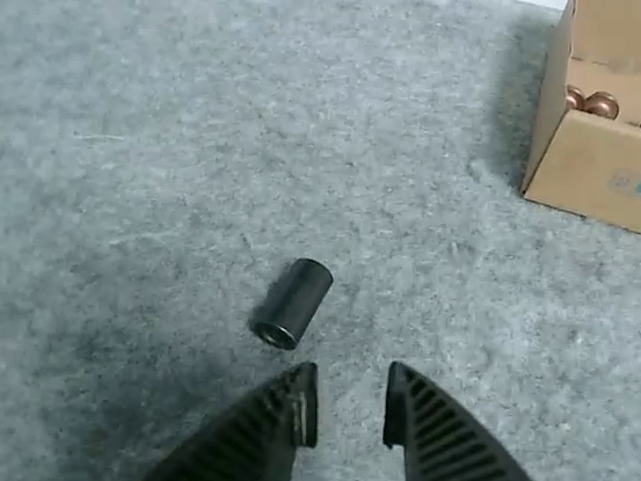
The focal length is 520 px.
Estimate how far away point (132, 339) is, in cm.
19.5
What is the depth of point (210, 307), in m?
0.21
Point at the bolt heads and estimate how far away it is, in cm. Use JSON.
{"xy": [601, 104], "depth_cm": 28.9}
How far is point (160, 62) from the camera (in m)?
0.30
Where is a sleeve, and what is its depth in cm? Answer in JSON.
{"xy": [293, 301], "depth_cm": 19.7}
